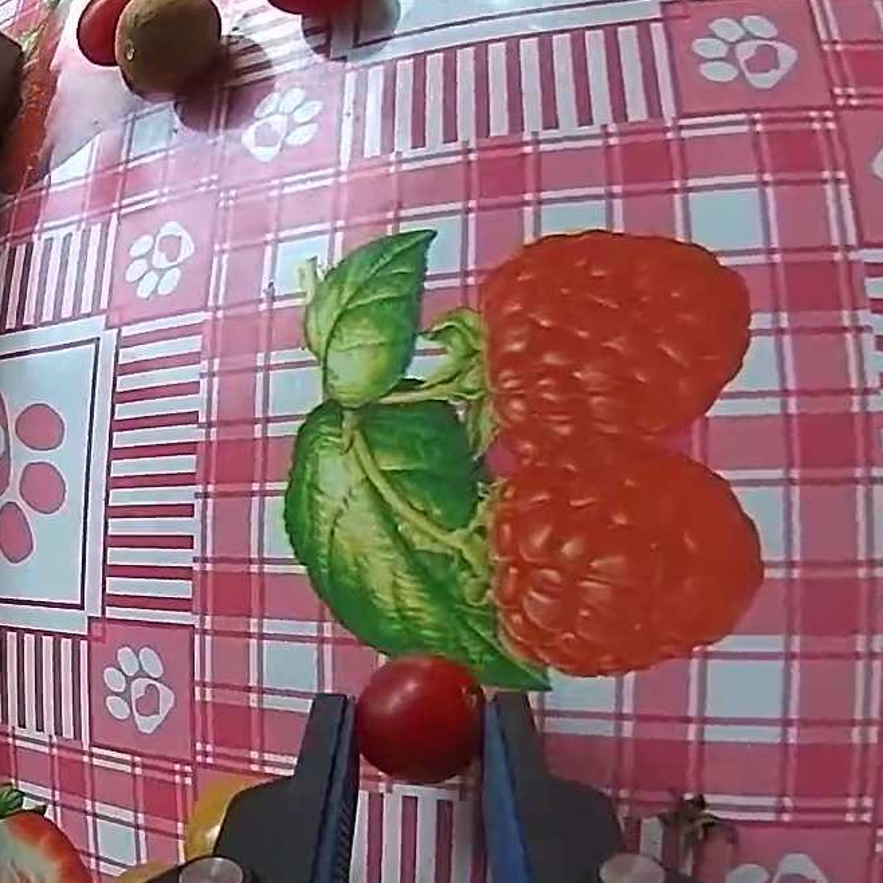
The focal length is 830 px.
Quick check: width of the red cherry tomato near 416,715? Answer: 1.8 cm.
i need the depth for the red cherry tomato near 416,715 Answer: 11.6 cm.
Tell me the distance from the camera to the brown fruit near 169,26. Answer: 15.5 cm.
